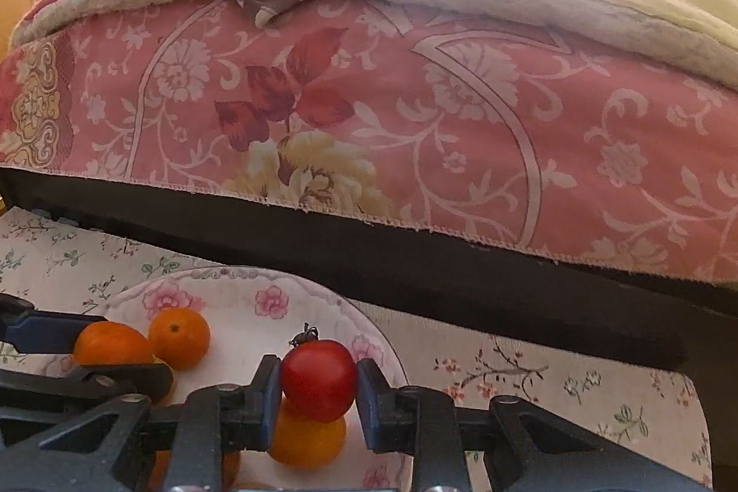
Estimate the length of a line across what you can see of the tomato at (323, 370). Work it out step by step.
Physical span ~ 2.7 cm
Endpoints: (299, 412), (339, 343)
Span in pixels = sqrt((339 - 299)**2 + (412 - 343)**2) = 80 px
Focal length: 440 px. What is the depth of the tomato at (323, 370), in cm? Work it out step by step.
Distance from the camera = focal length * physical span / span in pixels = 440 * 2.7 / 80 = 14.8 cm
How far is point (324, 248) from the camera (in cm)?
25.0
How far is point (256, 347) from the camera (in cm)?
22.5
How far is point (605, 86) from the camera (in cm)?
14.9
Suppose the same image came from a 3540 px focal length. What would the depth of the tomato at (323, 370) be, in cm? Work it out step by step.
Distance from the camera = focal length * physical span / span in pixels = 3540 * 2.7 / 80 = 119.5 cm
